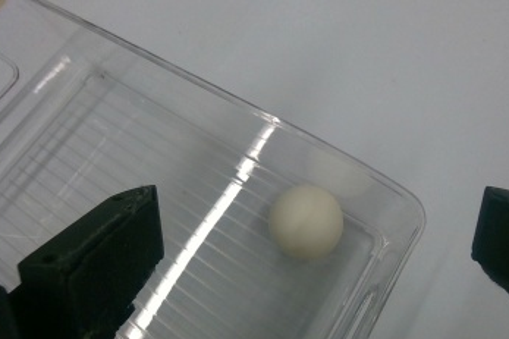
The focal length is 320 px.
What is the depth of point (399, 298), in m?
0.188
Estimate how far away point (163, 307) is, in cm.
19.7
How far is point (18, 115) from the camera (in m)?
0.252
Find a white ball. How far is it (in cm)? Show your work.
Position in the image: (305, 214)
Edges: (290, 189), (323, 255)
Span in pixels = sqrt((323 - 290)^2 + (255 - 189)^2) = 74 px
True span: about 4.1 cm
Distance from the camera = focal length * true span / span in pixels = 320 * 4.1 / 74 = 17.7 cm
